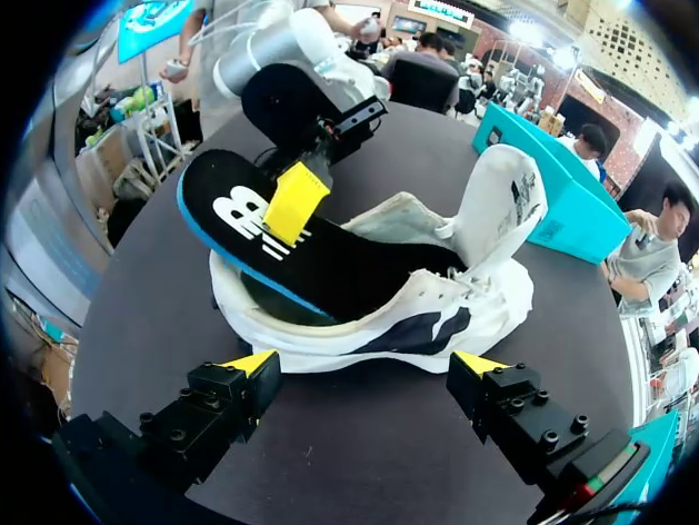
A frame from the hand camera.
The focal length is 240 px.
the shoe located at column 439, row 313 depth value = 13.5 centimetres
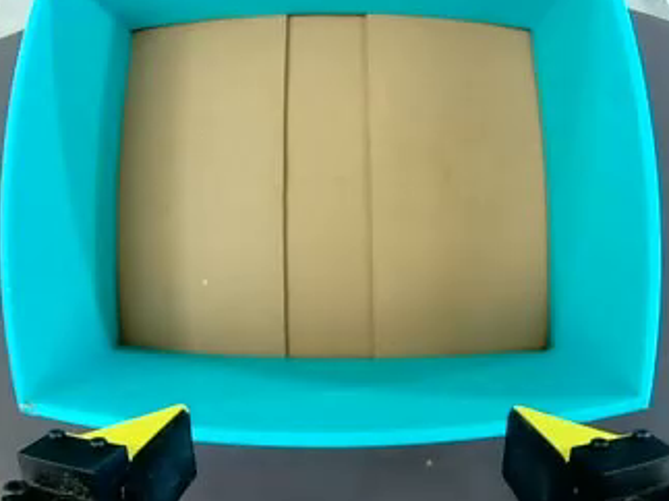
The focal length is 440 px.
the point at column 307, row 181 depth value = 33.2 centimetres
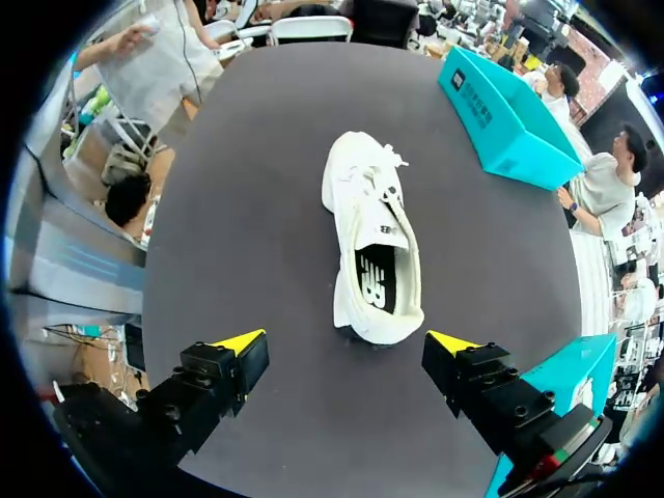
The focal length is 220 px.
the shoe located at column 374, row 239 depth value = 20.1 centimetres
